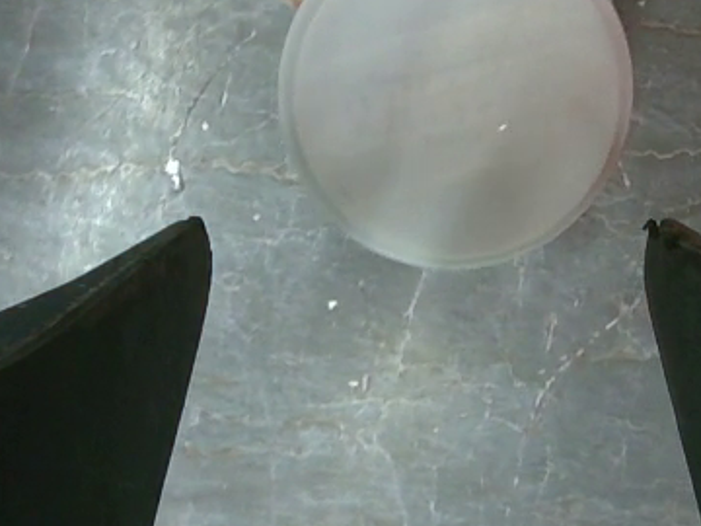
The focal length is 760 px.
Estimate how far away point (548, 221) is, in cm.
14.4
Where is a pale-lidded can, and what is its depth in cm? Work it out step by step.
Position in the image: (456, 86)
Edge pixels: (302, 175), (610, 4)
Apparent size = √((610 - 302)² + (175 - 4)²) = 352 px
Actual size ≈ 6.5 cm
Distance from the camera = focal length · actual size / apparent size = 760 · 6.5 / 352 = 14.0 cm
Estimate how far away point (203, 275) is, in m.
0.15
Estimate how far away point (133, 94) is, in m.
0.21
